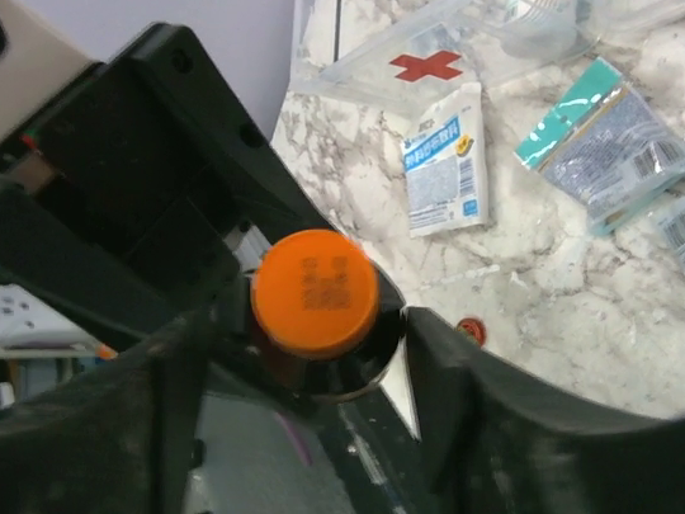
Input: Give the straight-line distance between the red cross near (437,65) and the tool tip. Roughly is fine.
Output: 11 inches
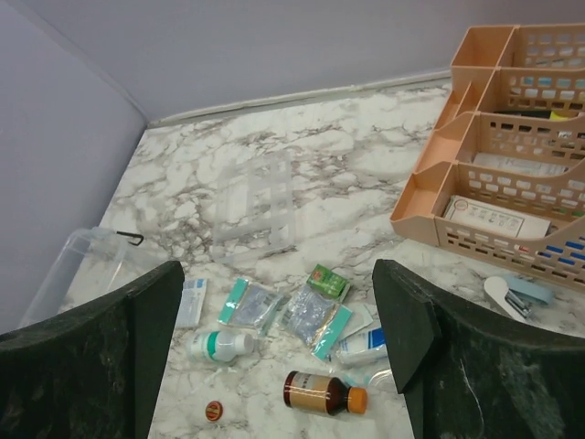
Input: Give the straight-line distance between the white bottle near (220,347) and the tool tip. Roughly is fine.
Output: 16 inches
